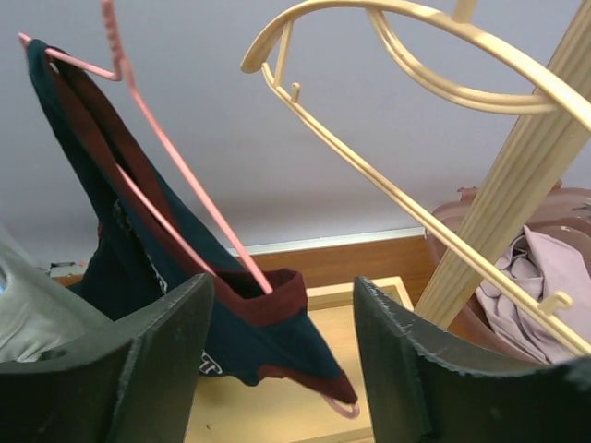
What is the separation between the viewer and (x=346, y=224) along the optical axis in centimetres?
72.8

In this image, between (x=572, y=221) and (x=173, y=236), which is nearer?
(x=173, y=236)

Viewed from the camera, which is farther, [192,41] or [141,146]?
[141,146]

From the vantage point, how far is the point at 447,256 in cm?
38.9

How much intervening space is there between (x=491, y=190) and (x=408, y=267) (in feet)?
1.303

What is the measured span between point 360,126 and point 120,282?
1.321 ft

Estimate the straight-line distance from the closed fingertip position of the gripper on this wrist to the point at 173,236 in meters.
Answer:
0.156

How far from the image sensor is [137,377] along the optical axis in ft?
0.254

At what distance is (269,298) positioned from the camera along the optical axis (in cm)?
19.4

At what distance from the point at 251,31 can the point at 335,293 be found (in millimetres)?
394

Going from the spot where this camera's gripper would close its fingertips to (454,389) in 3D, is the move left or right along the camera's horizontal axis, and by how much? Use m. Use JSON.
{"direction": "right", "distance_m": 0.031}

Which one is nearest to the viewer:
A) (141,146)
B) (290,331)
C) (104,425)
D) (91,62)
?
(104,425)

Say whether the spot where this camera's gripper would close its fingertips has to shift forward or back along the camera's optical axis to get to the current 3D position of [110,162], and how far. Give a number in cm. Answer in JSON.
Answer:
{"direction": "forward", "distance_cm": 13.3}

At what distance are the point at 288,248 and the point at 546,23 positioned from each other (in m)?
0.528

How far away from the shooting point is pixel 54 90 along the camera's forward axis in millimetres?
264

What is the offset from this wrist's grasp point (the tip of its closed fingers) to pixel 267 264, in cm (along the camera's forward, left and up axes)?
(52.9, 5.6, -5.1)

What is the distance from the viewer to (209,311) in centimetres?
14.2

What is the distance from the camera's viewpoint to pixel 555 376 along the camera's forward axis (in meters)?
0.037

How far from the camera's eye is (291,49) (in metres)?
0.455

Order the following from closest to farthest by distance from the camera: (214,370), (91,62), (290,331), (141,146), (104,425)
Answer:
1. (104,425)
2. (290,331)
3. (214,370)
4. (91,62)
5. (141,146)

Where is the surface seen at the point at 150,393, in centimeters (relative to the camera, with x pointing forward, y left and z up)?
(8.5, 3.6, -4.0)

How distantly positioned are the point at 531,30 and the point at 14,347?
0.654m

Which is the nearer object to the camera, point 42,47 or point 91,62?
point 42,47

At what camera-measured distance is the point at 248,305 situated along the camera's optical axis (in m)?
0.200

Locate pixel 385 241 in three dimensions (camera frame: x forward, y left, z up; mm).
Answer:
(724, -169, -34)

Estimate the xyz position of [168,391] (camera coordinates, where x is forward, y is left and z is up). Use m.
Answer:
(0.096, 0.036, -0.045)

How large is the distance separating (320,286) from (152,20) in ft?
1.537
